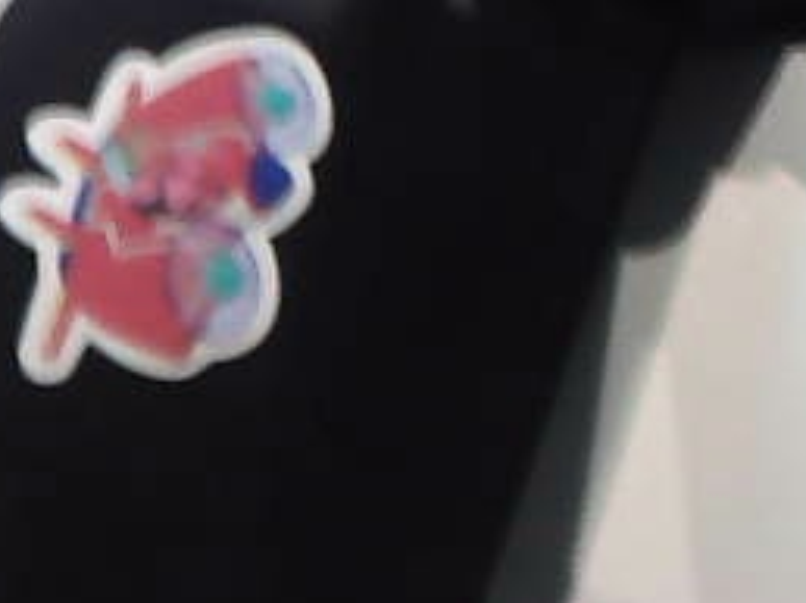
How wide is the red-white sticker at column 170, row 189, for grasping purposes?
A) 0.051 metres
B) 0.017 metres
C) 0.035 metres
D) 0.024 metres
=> C
